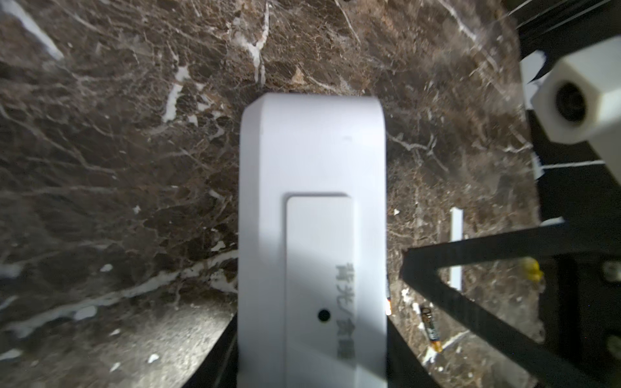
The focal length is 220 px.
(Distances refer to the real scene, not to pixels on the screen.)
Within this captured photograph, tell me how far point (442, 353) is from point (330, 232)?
29.1 cm

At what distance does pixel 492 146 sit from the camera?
383mm

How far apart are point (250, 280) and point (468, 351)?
0.351 meters

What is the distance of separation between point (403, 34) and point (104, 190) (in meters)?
0.342

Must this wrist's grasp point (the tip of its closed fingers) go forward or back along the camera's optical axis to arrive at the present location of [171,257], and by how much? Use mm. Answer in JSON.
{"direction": "forward", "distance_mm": 36}

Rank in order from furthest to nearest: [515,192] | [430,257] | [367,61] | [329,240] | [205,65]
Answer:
[515,192], [367,61], [205,65], [430,257], [329,240]

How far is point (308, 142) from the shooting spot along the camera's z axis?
65mm

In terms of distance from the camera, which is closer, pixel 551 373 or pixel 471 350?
pixel 551 373

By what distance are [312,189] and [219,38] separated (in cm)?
15.5

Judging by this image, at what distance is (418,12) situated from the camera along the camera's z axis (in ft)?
1.005

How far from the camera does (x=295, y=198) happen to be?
0.063m

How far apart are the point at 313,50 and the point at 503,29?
554 millimetres

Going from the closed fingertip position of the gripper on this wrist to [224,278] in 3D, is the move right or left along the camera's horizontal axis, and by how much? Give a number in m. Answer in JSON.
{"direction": "left", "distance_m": 0.053}

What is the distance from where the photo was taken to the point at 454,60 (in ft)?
1.134

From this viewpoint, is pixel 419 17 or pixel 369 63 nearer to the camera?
pixel 369 63

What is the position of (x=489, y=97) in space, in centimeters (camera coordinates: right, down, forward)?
(33.9, -15.6, 39.8)

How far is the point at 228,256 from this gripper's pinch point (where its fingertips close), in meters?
0.073

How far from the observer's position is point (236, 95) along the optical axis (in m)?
0.162

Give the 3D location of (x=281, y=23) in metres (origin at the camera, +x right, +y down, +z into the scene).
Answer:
(-0.020, -0.134, 0.189)

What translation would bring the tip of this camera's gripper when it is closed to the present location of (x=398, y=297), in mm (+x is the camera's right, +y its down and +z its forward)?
(97, 55, 129)

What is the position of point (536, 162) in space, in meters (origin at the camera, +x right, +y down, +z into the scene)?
(0.545, -0.057, 0.510)

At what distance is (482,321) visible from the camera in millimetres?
80

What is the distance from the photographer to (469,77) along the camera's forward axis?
366mm

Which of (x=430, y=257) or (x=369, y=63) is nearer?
(x=430, y=257)

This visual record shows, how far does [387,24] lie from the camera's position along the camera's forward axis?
10.46 inches

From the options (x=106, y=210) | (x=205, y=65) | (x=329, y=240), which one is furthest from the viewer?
(x=205, y=65)
